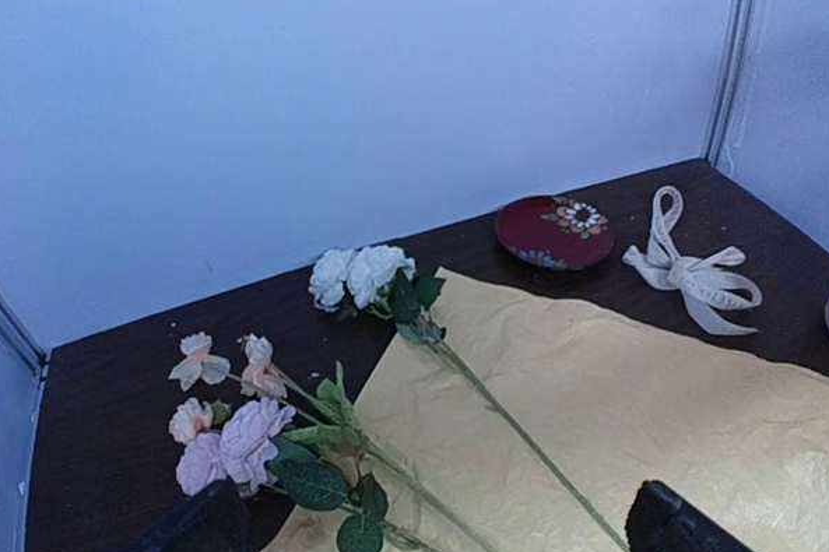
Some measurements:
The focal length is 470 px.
the paper located at column 629, row 403 from gripper fingertips: 371 mm
